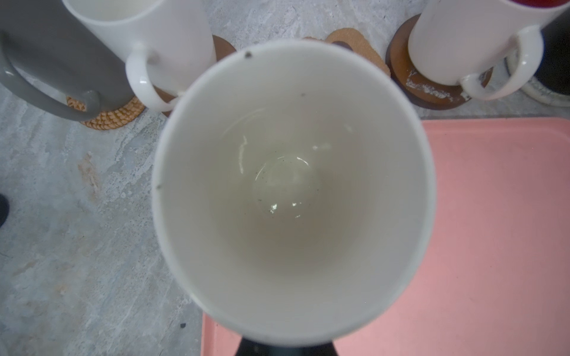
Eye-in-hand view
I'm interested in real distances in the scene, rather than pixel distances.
distance the point at <145, 144> to the point at <349, 31>: 26.4 centimetres
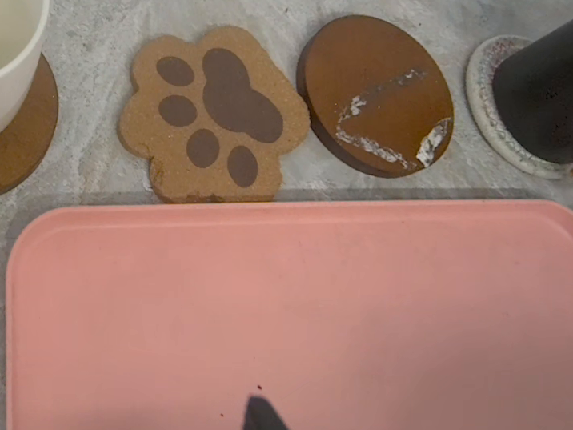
distance the point at <213, 21> to the pink tray located at <333, 339>: 19.3 centimetres
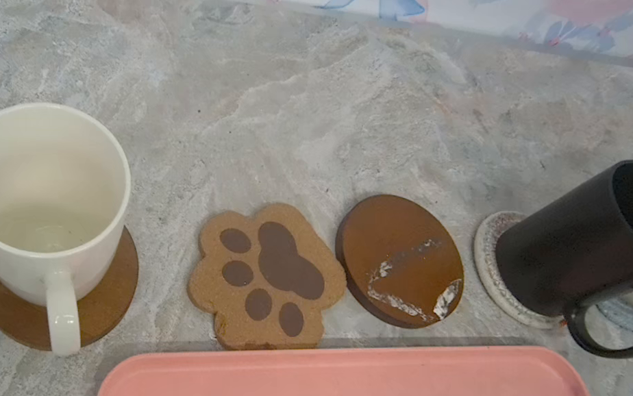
distance the point at <152, 90> to the paw coaster located at <268, 274>: 17.9 centimetres
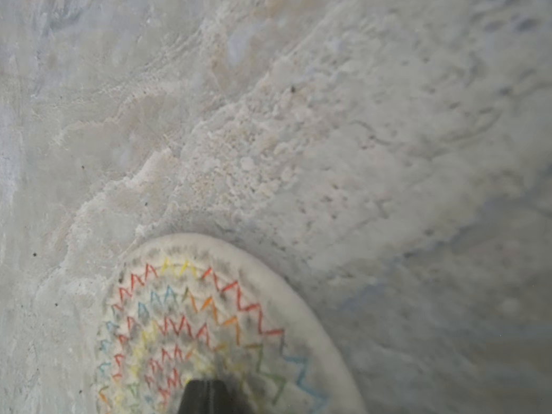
distance the round cream woven coaster located at <219, 299> to the point at <1, 326>: 21.9 centimetres
